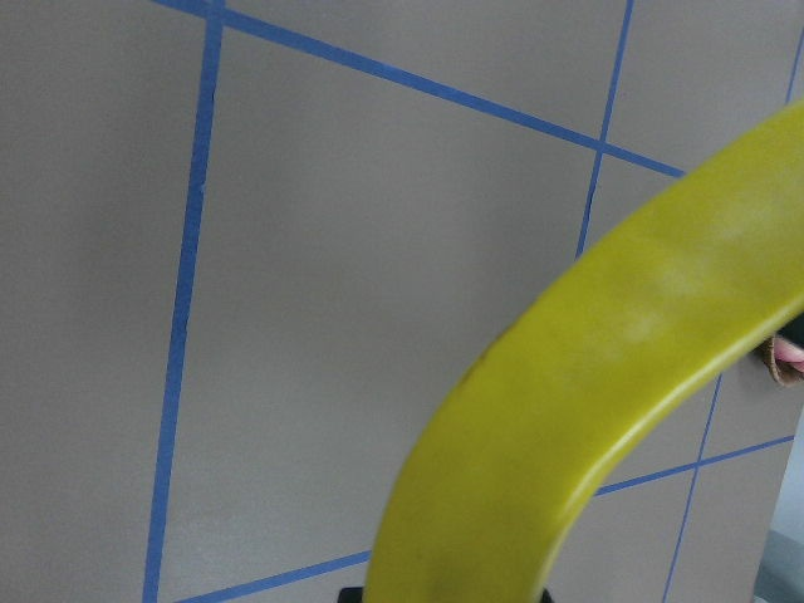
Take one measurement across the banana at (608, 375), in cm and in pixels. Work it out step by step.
Actual size ≈ 2.9 cm
Edges: (532, 304), (658, 421)
Size in pixels = √((658 − 532)² + (421 − 304)²) = 172 px
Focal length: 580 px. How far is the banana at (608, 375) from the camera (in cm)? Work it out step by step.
Depth = focal length × actual size ÷ size in pixels = 580 × 2.9 ÷ 172 = 9.8 cm
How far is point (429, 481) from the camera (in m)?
0.105
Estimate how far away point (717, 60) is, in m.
0.679
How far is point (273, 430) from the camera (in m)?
0.432
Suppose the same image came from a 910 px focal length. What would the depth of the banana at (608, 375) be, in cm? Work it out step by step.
Depth = focal length × actual size ÷ size in pixels = 910 × 2.9 ÷ 172 = 15.3 cm
